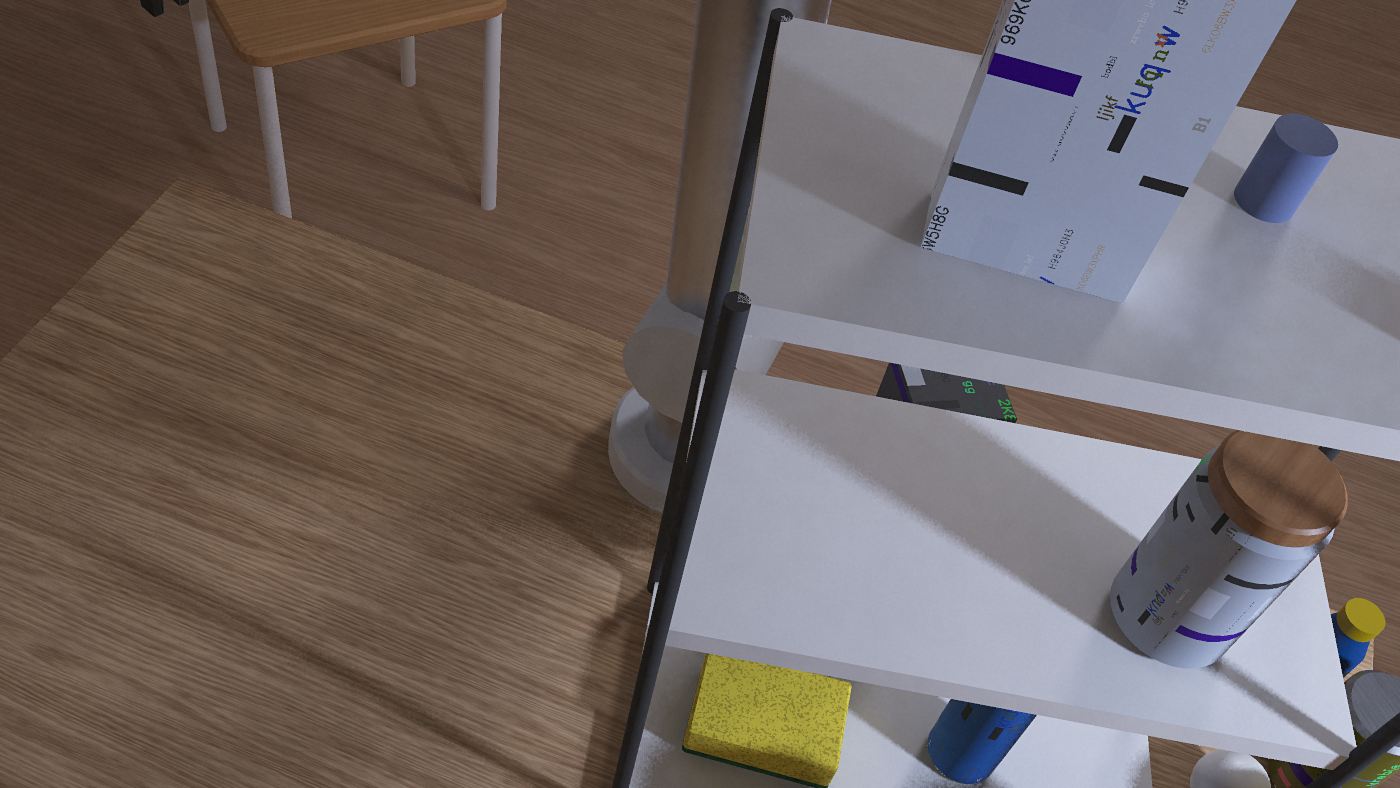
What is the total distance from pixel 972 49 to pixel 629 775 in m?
2.48

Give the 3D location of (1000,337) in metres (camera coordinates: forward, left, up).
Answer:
(0.528, -0.119, 0.022)

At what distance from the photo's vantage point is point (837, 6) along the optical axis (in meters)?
3.06

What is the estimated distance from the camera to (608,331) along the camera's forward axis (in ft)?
7.71

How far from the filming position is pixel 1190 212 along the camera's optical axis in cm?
59.3

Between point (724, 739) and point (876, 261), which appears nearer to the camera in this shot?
point (876, 261)

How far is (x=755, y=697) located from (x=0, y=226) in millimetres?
1903

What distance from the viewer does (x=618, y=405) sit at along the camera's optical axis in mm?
1129

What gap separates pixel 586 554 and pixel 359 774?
24.4 centimetres

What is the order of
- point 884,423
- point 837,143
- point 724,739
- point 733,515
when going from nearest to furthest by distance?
point 837,143
point 733,515
point 884,423
point 724,739

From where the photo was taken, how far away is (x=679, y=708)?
0.98 metres

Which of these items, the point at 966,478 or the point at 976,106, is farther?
the point at 966,478

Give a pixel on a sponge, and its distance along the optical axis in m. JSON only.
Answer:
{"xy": [768, 719], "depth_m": 0.945}

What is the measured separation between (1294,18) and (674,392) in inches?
113.72

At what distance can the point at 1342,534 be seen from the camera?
229.7 centimetres

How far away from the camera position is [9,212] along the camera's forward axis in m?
2.32

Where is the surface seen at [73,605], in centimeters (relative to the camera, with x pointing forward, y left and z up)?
(98.3, 46.1, -15.6)

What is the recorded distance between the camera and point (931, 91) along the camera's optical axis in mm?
621
